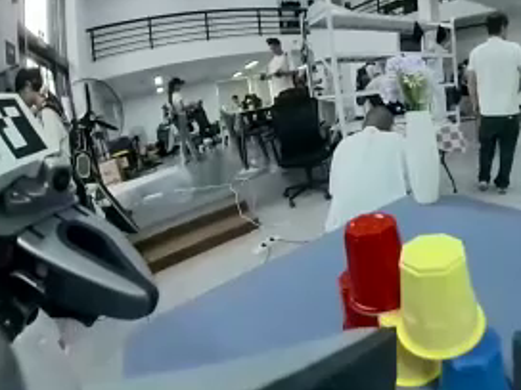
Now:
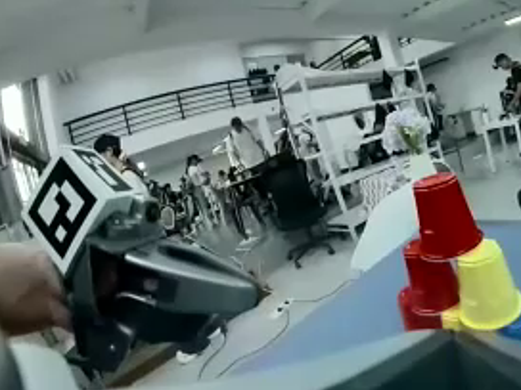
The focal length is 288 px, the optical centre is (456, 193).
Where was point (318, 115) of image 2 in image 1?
[340, 56]
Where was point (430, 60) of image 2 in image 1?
[467, 22]
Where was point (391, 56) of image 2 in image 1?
[428, 10]
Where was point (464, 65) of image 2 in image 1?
[502, 34]
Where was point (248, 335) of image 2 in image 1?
[230, 264]
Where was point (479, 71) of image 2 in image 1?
[517, 43]
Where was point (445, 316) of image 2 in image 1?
[382, 319]
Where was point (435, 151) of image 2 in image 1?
[453, 116]
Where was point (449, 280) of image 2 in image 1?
[391, 280]
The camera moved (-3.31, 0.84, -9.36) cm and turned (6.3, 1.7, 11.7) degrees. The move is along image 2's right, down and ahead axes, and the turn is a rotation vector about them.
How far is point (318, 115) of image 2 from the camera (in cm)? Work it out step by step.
Same point in image 1: (340, 56)
Lens distortion: too large to triangulate
Depth by eye: about 292.5 cm
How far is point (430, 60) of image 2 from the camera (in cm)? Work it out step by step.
Same point in image 1: (467, 22)
Lens distortion: too large to triangulate
Depth by eye: about 555.1 cm
